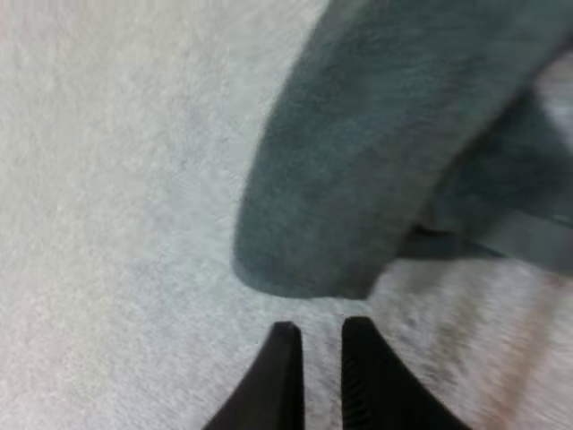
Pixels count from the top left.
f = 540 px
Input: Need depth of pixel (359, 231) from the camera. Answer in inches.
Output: 6.1 in.
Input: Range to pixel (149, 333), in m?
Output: It's about 0.284 m away.
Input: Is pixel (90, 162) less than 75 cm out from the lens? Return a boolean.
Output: true
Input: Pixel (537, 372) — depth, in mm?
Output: 219 mm from the camera.
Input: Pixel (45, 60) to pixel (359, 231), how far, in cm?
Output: Roughly 25.8 cm.
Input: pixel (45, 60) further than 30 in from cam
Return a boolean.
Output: false
